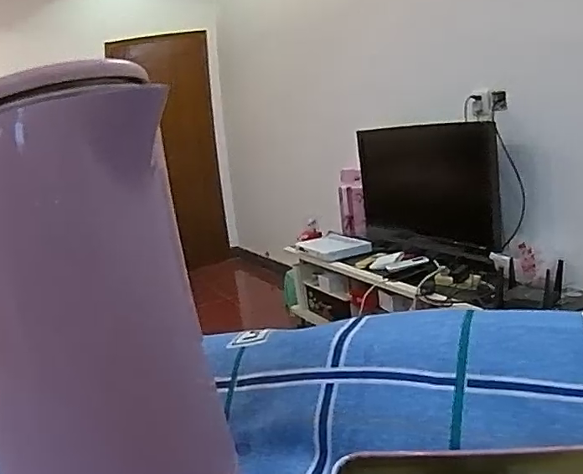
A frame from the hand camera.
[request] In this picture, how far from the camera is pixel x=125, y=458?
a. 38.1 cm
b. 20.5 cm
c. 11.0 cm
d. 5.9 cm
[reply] b
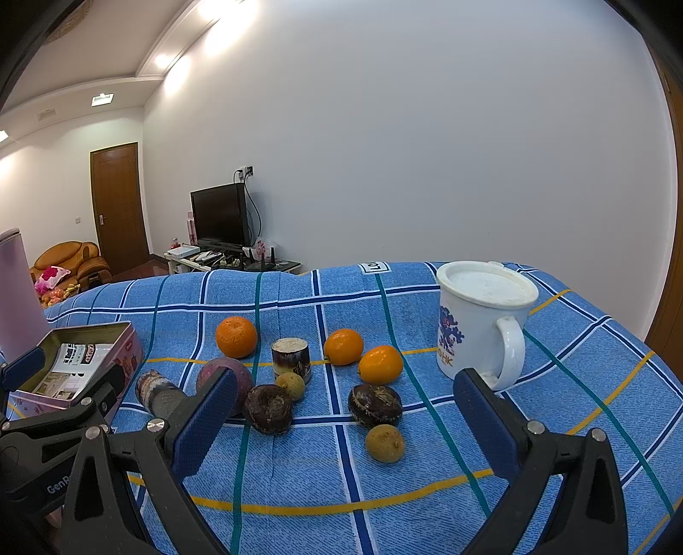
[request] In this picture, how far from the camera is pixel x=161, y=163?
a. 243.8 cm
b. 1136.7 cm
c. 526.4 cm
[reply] a
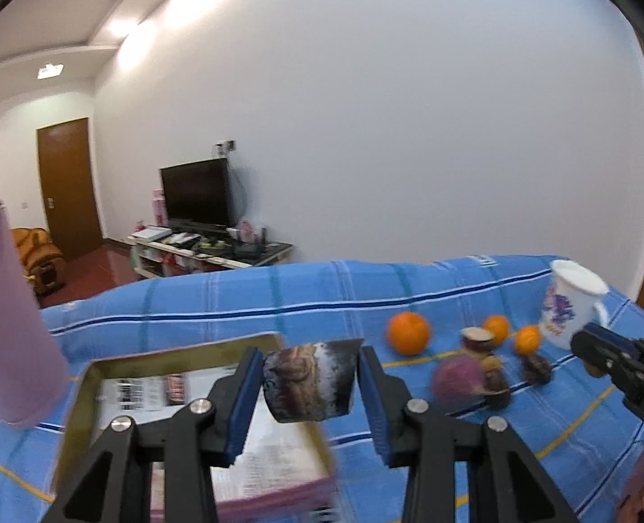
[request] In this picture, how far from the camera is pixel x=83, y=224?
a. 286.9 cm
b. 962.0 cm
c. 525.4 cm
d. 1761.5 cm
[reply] a
